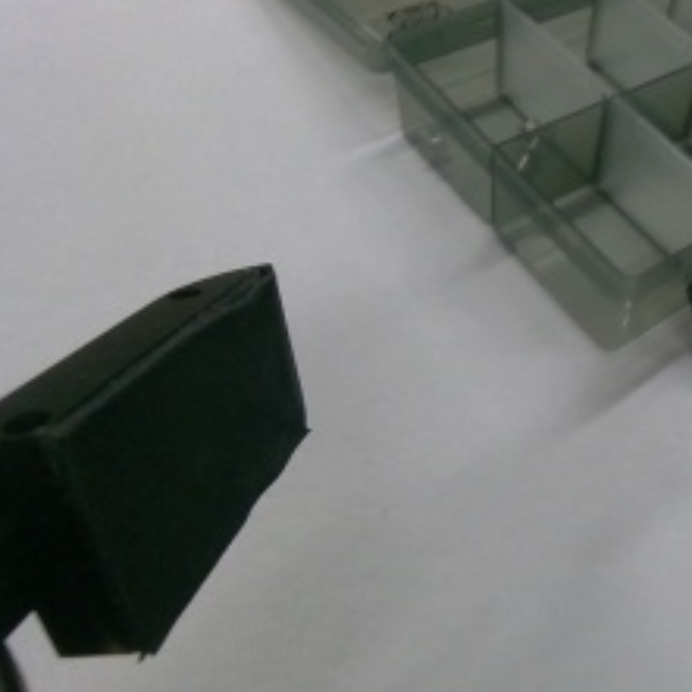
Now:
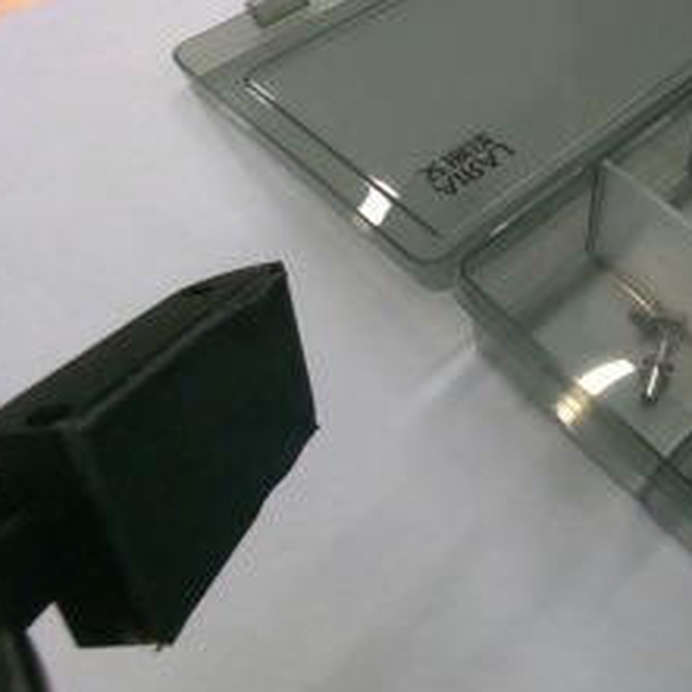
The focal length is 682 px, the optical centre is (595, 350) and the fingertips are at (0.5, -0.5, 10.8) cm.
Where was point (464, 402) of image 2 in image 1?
[386, 161]
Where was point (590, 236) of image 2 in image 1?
[499, 79]
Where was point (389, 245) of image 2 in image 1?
[347, 35]
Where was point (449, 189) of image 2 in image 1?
[401, 25]
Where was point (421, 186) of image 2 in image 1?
[383, 21]
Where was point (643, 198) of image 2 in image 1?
[534, 35]
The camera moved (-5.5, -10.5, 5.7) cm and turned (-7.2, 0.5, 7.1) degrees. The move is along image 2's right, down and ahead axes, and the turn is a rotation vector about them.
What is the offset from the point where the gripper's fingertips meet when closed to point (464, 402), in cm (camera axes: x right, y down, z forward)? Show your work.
In image 1: (386, 161)
Lens distortion: small
With the camera's turn undone = (386, 161) rotated by (7.2, -0.5, -7.1) degrees = (342, 94)
Disparity in y = 94 − 402 = -308 px
Pixels from centre = 94 − 350 = -256 px
Depth = (focal length × move down − pixels from centre × move ahead) ÷ disparity = (682 × (-10.5) − (-256) × 5.7) ÷ (-308) = (-7161 − (-1459.2)) ÷ (-308) = -5701.8 ÷ (-308) = 18.5 cm
Right of the camera = (x − centre x) × depth ÷ focal length = (464 − 595) × 18.5 ÷ 682 = -3.6 cm
Down from the camera = (y − centre y) × depth ÷ focal length = (402 − 350) × 18.5 ÷ 682 = 1.4 cm
Offset = (right, down, depth) − fingertips = (-3.6, 1.4, 18.5) − (0.5, -0.5, 10.8) = (-4.1, 1.9, 7.7) cm
Between the fingers? no
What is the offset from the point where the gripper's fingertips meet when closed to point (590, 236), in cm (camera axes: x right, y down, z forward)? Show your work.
In image 1: (499, 79)
Lens distortion: small
With the camera's turn undone = (499, 79) rotated by (7.2, -0.5, -7.1) degrees = (447, -11)
Disparity in y = -11 − 236 = -247 px
Pixels from centre = -11 − 350 = -361 px
Depth = (focal length × move down − pixels from centre × move ahead) ÷ disparity = (682 × (-10.5) − (-361) × 5.7) ÷ (-247) = (-7161 − (-2057.7)) ÷ (-247) = -5103.3 ÷ (-247) = 20.7 cm
Right of the camera = (x − centre x) × depth ÷ focal length = (590 − 595) × 20.7 ÷ 682 = -0.2 cm
Down from the camera = (y − centre y) × depth ÷ focal length = (236 − 350) × 20.7 ÷ 682 = -3.5 cm
Offset = (right, down, depth) − fingertips = (-0.2, -3.5, 20.7) − (0.5, -0.5, 10.8) = (-0.7, -3.0, 9.9) cm
Between the fingers? no
